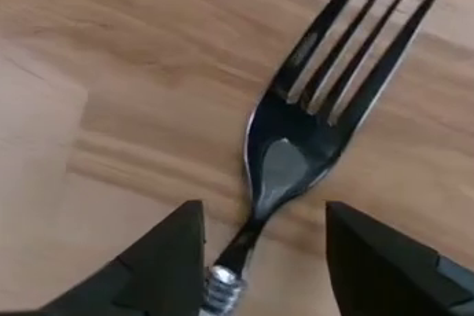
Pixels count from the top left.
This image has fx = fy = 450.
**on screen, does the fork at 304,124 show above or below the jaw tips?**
In the frame, the fork at 304,124 is above the jaw tips.

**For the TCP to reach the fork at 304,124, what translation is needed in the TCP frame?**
In the tool frame, the fork at 304,124 is offset from the fingertips by 0.8 cm right, 2.1 cm up and 0.9 cm forward.

